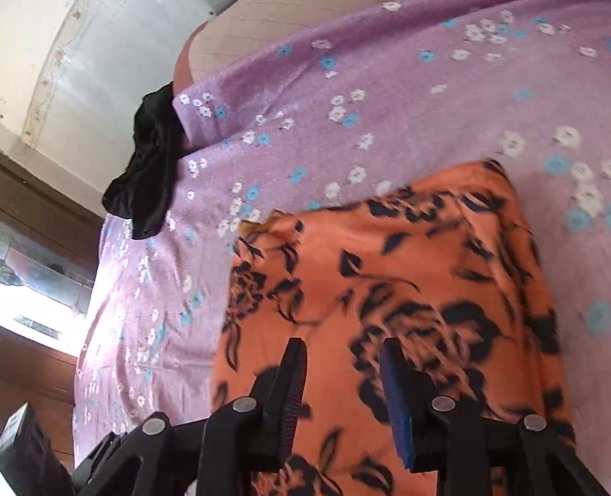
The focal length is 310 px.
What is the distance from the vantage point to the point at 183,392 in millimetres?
312

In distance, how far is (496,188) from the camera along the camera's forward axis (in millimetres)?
167

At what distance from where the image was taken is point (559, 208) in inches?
6.32

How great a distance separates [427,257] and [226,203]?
13.00 inches

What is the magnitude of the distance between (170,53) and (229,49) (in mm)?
1612

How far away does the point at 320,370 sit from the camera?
0.168 m

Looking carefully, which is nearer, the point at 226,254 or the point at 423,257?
the point at 423,257

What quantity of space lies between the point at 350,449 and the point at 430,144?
0.255 metres

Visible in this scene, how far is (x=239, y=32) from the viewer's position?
416 millimetres

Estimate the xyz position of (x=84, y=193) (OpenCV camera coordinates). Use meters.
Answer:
(-0.973, -0.246, 1.075)

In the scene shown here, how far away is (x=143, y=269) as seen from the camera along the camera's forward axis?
53.1cm

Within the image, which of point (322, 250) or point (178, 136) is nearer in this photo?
point (322, 250)

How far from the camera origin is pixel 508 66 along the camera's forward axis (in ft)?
0.777

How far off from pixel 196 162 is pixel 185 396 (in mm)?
406

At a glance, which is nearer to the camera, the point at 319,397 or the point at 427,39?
the point at 319,397

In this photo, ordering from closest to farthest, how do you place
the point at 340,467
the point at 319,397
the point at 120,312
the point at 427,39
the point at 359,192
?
1. the point at 340,467
2. the point at 319,397
3. the point at 359,192
4. the point at 427,39
5. the point at 120,312

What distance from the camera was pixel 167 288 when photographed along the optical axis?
1.439ft

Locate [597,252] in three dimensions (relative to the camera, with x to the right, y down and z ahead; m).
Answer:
(0.187, 0.000, 0.131)

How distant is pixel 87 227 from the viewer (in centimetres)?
107.8

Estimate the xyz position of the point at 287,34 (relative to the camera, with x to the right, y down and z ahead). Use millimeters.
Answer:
(-36, -319, 380)

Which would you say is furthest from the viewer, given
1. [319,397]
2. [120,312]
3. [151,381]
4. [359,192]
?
[120,312]

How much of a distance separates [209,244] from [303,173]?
0.165 m

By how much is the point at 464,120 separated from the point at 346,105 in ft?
0.536
